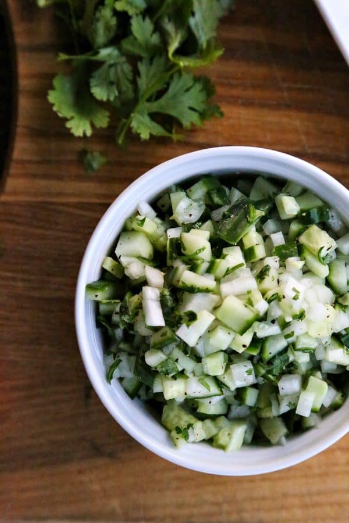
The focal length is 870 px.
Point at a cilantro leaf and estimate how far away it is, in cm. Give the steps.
Position in the image: (77, 103)
Edges: (58, 74), (91, 133)
Size in the image = √((91 - 58)² + (133 - 74)²) = 68 px
Real size ≈ 2.5 cm
Distance = focal length · real size / size in the image = 870 · 2.5 / 68 = 32.0 cm
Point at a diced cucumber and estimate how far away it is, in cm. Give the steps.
Position in the image: (238, 221)
Edges: (222, 239), (254, 206)
Size in the image = √((254 - 222)² + (239 - 206)²) = 46 px
Real size ≈ 1.5 cm
Distance = focal length · real size / size in the image = 870 · 1.5 / 46 = 28.4 cm
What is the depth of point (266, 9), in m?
0.333
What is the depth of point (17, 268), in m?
0.337
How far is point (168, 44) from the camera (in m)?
0.320
